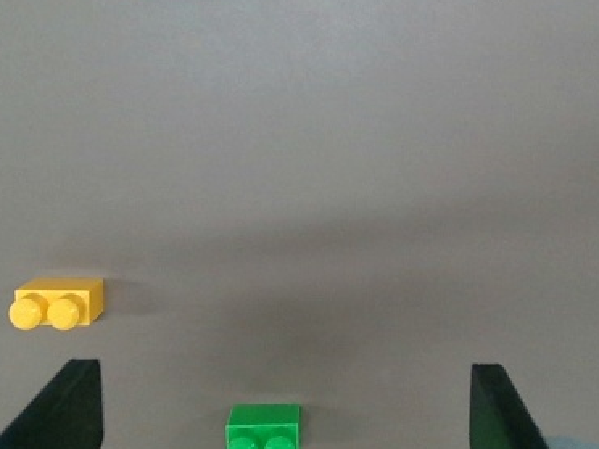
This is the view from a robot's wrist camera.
In a pixel editor, which arrow, left or right, would you hold to drag a marker placed on the green brick near 264,435 over to the yellow block near 60,304?
Left.
If the arm carries something sideways from the green brick near 264,435 to the yellow block near 60,304, which direction does it move across the picture, right or left?
Left.
